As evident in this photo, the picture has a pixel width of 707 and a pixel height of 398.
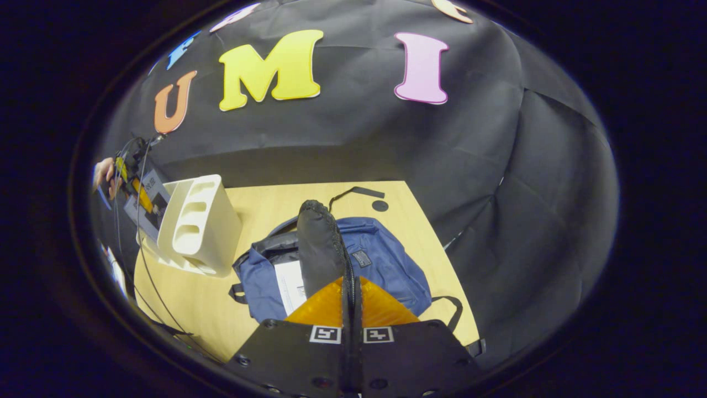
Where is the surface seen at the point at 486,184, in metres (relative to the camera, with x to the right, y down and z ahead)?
(0.565, -0.149, 0.586)

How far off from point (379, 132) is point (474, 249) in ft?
2.475

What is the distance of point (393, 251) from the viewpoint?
447 mm

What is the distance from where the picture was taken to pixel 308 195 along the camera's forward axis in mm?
641

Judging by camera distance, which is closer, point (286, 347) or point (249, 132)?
point (286, 347)

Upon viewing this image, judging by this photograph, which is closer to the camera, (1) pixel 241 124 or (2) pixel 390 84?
(2) pixel 390 84

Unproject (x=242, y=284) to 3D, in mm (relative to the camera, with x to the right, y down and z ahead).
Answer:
(-265, 191, 363)

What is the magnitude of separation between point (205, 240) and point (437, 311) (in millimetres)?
567

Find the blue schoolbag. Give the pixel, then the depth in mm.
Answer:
(386, 265), 432 mm

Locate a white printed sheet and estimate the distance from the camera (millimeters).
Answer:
(288, 284), 379 millimeters

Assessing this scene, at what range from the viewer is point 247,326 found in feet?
0.991

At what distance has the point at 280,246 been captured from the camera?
421mm

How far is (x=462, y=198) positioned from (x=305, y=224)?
2.353ft

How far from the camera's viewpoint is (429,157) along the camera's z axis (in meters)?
0.583

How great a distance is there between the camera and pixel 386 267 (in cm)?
42.8

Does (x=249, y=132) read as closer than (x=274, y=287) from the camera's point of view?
No

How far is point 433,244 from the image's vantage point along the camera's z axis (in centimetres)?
50.9

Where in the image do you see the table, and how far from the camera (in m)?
(265, 204), 0.603 m

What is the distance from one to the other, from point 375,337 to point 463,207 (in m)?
0.814

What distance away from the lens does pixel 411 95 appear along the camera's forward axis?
39.9 cm
